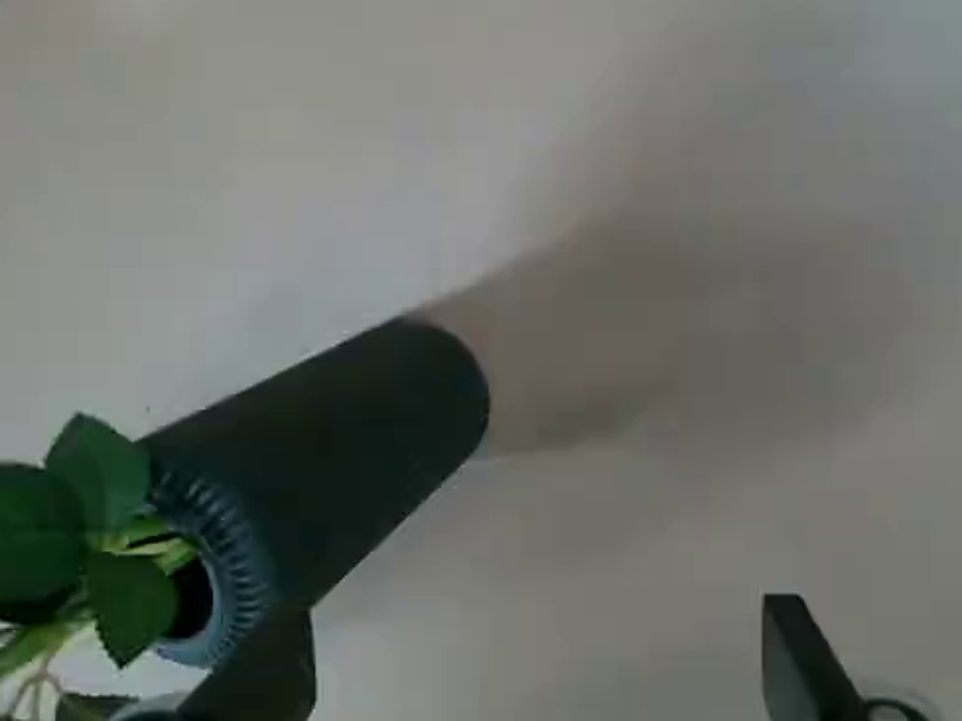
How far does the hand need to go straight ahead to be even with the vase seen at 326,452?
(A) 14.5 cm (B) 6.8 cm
A

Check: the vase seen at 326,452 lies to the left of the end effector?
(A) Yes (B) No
A

